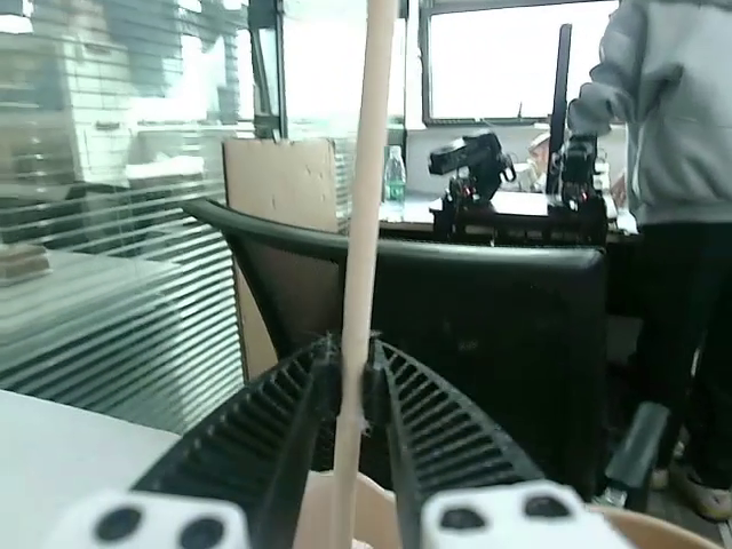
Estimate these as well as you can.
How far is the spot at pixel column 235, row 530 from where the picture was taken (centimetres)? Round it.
Around 7 centimetres.
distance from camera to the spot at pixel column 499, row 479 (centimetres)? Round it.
Around 8 centimetres.
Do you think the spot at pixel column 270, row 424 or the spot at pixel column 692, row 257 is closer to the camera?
The spot at pixel column 270, row 424 is in front.
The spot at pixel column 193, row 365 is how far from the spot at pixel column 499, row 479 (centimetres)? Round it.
Approximately 113 centimetres.
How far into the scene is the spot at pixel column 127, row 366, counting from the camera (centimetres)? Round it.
About 97 centimetres.
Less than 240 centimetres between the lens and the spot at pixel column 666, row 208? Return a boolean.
True
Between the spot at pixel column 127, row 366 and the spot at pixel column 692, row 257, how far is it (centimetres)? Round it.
I get 114 centimetres.
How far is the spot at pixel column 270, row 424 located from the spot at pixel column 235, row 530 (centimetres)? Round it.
roughly 3 centimetres
